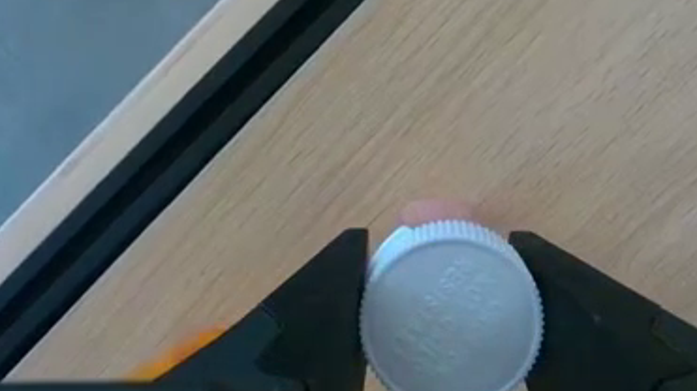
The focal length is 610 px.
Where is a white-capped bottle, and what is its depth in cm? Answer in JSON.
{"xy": [449, 318], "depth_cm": 8.6}
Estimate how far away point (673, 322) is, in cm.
7.1
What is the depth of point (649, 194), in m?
0.141
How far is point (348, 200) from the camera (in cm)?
15.3
